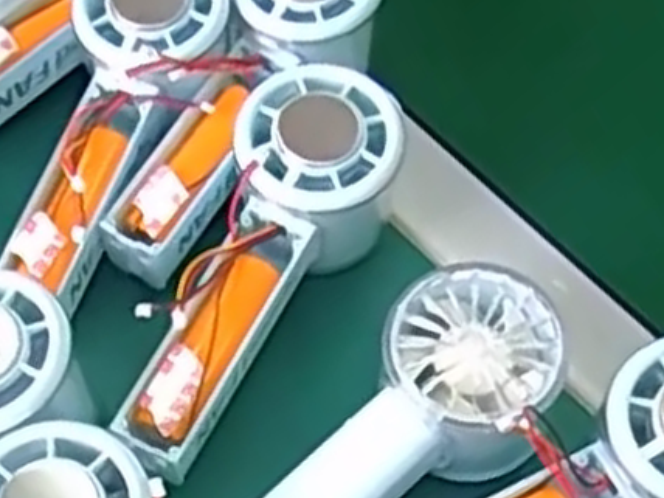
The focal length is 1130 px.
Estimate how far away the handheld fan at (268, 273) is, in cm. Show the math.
Edge pixels: (349, 70), (179, 484)
Physical size: about 15.9 cm
Apparent size = sqrt((349 - 179)^2 + (484 - 70)^2) = 448 px
Depth = focal length * physical size / apparent size = 1130 * 15.9 / 448 = 40.1 cm
